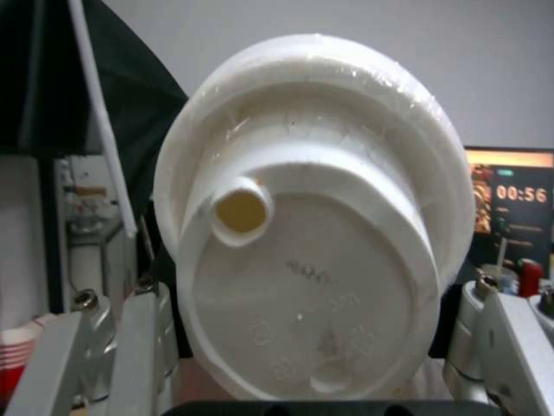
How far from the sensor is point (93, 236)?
1.506 m

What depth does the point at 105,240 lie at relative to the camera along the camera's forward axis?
1.553 meters

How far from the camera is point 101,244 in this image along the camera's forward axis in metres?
1.527

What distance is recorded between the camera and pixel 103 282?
1.591 meters

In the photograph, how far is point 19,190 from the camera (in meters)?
0.874

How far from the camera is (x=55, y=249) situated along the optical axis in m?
1.048

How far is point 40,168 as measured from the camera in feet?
3.161

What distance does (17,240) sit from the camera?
866mm

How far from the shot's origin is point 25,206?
0.900 meters
